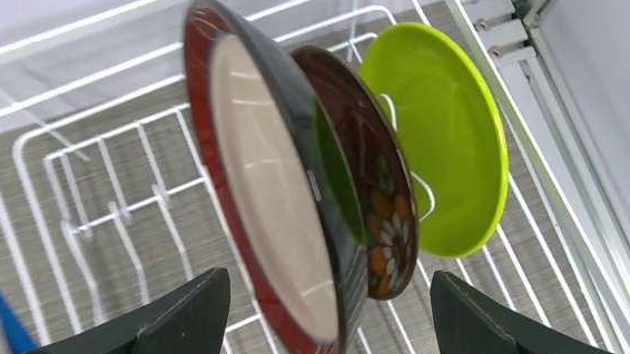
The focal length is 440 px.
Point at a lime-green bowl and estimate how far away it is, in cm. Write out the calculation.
Position in the image: (451, 128)
Edge pixels: (405, 23), (482, 246)
Size in pixels = √((482 - 405)² + (246 - 23)²) = 236 px
Actual size ≈ 13.5 cm
Depth = focal length × actual size / size in pixels = 440 × 13.5 / 236 = 25.2 cm
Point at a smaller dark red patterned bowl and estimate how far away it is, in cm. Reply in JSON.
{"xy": [370, 178], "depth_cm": 23.3}
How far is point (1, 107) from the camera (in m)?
0.32
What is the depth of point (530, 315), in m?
0.34
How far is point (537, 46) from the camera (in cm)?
41.6
